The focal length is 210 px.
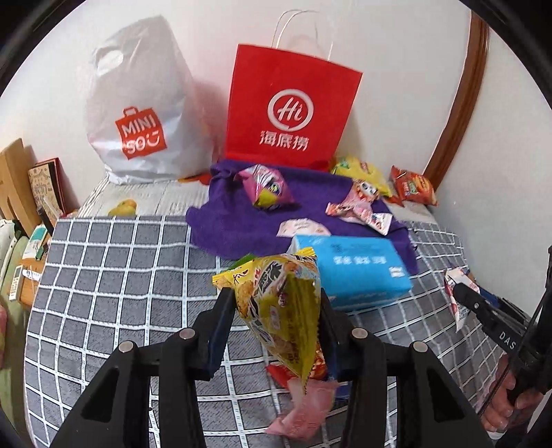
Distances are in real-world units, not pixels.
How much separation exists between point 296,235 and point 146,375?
217mm

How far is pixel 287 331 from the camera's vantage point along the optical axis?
0.09 meters

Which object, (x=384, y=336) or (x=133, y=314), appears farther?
(x=384, y=336)

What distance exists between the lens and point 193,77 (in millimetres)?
343

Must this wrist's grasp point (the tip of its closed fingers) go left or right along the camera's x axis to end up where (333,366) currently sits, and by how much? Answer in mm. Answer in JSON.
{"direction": "right", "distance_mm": 24}

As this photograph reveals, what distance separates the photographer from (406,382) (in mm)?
54

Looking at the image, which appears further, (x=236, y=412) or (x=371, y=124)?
(x=371, y=124)

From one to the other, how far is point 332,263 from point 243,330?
4.84 inches

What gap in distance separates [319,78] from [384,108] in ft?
0.94

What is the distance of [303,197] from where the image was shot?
15.98 inches

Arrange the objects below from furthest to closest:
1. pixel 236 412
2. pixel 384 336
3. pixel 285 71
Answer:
1. pixel 285 71
2. pixel 384 336
3. pixel 236 412

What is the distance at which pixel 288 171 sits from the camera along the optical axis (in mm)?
422

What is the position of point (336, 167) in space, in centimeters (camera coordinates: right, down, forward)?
(14.8, -16.8, 45.8)

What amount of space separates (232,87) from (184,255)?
29.3 centimetres

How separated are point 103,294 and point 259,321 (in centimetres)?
22.9

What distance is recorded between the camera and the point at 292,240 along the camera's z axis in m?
0.26

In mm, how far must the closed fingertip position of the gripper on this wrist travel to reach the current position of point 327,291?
96

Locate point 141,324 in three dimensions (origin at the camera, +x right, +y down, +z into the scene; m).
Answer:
(-0.145, 0.095, 0.189)

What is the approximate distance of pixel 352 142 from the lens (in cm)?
51.8

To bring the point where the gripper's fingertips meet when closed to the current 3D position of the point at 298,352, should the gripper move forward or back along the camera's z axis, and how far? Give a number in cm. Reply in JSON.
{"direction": "back", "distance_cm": 3.7}

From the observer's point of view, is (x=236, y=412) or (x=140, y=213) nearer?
(x=236, y=412)

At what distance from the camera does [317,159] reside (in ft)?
1.37

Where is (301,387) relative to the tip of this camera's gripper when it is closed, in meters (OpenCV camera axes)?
(0.026, 0.096, 0.023)

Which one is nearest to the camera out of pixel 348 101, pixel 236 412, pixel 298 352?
pixel 298 352

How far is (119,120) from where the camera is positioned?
252mm

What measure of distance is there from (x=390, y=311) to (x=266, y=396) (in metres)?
0.21

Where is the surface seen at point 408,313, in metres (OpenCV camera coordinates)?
(0.210, 0.113, 0.264)
